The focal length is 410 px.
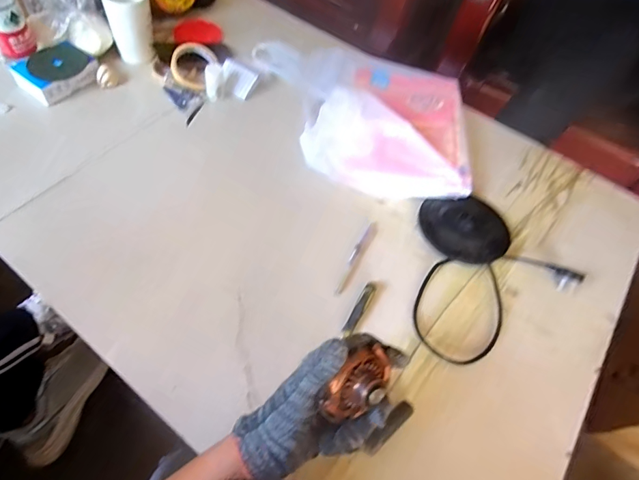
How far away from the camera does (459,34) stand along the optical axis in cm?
112.3

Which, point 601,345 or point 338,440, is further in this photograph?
point 601,345

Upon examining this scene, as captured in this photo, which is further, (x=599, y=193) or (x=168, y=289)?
(x=599, y=193)

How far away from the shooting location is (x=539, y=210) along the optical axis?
73.9cm

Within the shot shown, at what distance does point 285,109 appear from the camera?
2.512 feet

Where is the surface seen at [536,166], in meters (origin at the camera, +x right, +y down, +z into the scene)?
(0.400, -0.137, 0.796)

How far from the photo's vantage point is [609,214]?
75.6 centimetres

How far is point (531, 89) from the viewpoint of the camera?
0.859m

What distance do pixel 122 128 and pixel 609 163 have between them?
1.054 meters

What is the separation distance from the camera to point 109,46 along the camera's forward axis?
30.13 inches

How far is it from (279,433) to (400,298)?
0.322m

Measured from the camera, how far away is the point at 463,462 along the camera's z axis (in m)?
0.497

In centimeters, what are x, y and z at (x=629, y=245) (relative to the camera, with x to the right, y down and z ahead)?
(50.7, 1.0, 72.0)

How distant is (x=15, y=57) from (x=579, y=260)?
1042 millimetres

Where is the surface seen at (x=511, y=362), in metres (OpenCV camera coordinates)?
(0.256, 0.164, 0.571)

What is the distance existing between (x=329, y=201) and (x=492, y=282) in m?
0.275

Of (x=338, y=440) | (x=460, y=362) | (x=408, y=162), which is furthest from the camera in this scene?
(x=408, y=162)

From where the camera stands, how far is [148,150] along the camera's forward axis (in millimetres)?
702

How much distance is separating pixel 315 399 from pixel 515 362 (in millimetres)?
361

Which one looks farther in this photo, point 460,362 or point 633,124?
point 633,124

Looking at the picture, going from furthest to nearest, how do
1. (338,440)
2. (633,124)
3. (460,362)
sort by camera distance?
(633,124) → (460,362) → (338,440)

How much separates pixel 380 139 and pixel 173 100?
15.67 inches

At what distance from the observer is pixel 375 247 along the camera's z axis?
639 millimetres
